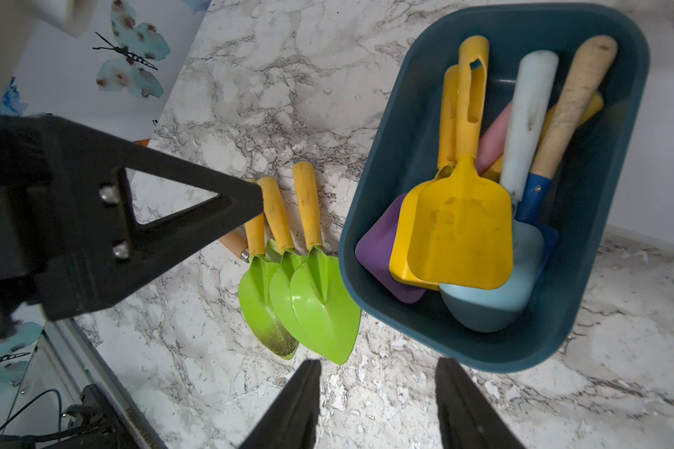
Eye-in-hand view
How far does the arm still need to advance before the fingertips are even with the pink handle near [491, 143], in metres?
approximately 0.162 m
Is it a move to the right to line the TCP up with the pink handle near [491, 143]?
yes
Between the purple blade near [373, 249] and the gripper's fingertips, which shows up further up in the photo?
the purple blade near [373, 249]
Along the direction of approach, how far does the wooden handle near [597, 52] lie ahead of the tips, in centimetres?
approximately 13.8 cm
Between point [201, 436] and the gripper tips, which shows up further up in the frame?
the gripper tips
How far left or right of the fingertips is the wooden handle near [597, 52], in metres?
0.146 m to the right
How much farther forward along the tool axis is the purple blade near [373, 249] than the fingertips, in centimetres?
approximately 13.6 cm
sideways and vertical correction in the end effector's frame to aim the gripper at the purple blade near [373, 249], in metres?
0.001 m to the right, 0.029 m down
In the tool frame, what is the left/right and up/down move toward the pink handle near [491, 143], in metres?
0.099 m to the right, 0.051 m up
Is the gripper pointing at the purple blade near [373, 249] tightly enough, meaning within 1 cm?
no
